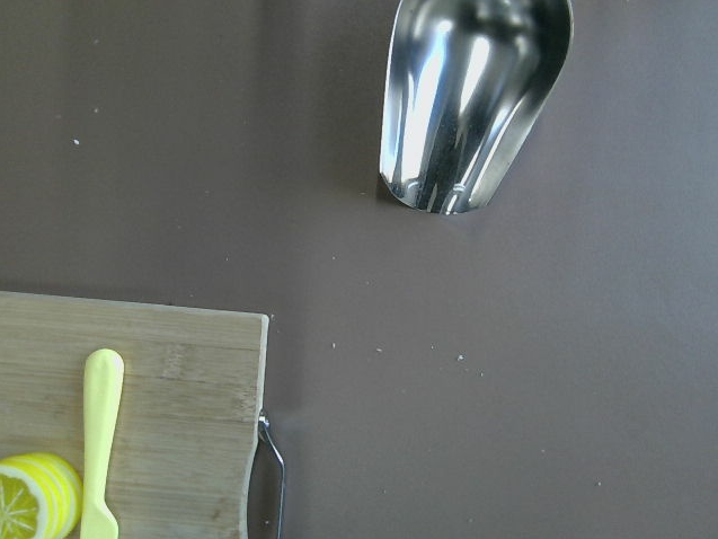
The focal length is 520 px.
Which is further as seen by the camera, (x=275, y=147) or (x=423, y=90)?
(x=275, y=147)

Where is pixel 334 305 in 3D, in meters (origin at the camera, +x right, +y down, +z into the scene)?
(-0.016, 0.023, 0.330)

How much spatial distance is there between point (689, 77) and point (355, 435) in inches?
12.10

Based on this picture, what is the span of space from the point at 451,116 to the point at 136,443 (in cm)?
27.2

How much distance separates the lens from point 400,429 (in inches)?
13.11

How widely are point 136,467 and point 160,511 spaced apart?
0.101 ft

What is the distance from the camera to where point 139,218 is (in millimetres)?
328

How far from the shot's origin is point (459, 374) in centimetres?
33.2

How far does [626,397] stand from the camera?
0.332 m

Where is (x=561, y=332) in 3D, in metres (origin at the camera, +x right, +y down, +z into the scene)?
(0.128, 0.040, 0.330)

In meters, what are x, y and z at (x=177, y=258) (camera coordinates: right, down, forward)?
(-0.115, -0.007, 0.329)

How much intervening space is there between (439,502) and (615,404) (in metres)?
0.129

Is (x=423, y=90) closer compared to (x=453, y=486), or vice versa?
(x=423, y=90)

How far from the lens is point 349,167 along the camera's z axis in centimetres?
32.6

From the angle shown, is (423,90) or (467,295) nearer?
(423,90)

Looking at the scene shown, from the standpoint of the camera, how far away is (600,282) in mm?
329

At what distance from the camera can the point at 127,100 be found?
32.5cm

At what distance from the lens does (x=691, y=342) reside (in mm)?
330

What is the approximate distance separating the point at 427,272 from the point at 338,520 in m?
0.169

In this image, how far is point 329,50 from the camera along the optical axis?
32.3cm

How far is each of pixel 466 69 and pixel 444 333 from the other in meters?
0.159
